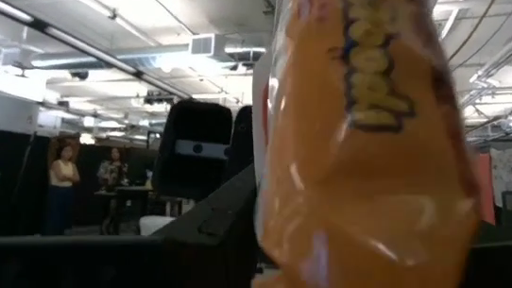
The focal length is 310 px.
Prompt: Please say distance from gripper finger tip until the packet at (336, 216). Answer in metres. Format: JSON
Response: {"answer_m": 0.045}

